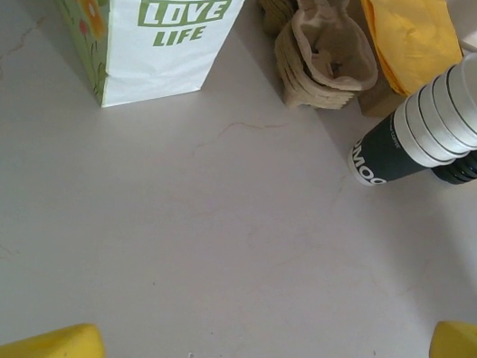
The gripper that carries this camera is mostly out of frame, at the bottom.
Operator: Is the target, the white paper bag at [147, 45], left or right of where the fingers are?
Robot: Left for the white paper bag at [147, 45].
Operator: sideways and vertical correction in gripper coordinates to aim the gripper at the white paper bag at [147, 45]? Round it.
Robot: It's 9 cm to the left and 7 cm up in the gripper's frame.
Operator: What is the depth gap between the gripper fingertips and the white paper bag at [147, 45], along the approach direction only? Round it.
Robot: 24 cm along the approach axis.
